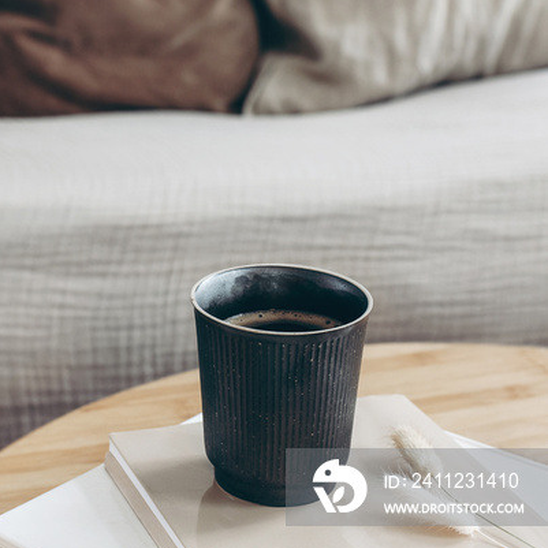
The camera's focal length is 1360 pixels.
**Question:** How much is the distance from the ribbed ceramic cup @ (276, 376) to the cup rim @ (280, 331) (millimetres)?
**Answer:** 46 mm

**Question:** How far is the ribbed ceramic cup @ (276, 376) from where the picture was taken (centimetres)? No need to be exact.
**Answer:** 63 cm

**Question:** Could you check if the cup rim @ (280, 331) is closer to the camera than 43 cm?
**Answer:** no

